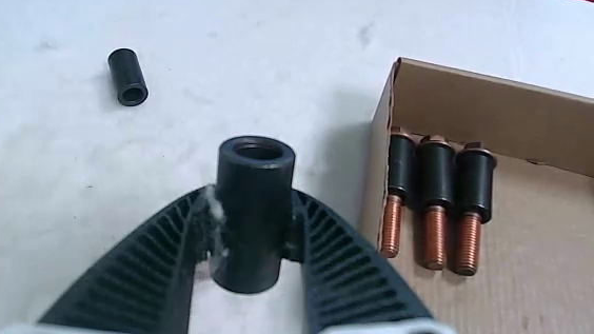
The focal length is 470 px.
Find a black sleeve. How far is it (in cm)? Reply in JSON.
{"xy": [255, 188], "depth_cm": 11.9}
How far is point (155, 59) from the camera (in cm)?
30.9
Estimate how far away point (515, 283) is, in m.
0.226
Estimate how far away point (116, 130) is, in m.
0.267
